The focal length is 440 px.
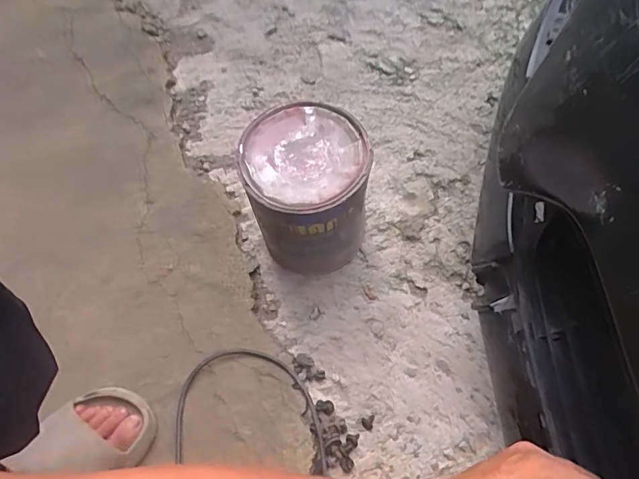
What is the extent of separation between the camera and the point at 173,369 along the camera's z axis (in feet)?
1.993

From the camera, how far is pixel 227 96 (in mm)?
858

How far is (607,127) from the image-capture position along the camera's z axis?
0.923 ft

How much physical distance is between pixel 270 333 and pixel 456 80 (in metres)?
0.585

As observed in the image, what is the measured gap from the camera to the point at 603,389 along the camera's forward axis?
327mm

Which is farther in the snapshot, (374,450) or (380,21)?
(380,21)

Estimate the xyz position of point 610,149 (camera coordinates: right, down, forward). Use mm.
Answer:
(186, -57, 278)

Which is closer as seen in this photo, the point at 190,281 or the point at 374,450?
the point at 374,450

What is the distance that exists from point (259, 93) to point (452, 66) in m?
0.380

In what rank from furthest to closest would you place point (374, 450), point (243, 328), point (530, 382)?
point (243, 328), point (374, 450), point (530, 382)

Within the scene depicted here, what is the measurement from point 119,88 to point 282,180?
1.632ft

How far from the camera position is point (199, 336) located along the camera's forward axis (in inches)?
24.75

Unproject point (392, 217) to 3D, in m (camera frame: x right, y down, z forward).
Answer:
(0.119, -0.036, 0.716)

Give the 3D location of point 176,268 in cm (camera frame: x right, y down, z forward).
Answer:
(-22.3, 4.4, 68.0)

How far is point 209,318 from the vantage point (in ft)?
2.103

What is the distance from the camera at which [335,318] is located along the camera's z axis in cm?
65.4

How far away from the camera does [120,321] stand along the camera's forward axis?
2.092 ft

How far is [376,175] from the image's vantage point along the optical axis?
0.750 m

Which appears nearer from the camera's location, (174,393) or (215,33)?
(174,393)

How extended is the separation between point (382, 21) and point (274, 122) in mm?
488

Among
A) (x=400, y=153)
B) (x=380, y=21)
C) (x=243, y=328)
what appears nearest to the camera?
(x=243, y=328)

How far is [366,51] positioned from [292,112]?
408 millimetres

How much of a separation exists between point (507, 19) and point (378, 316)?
71.4 cm
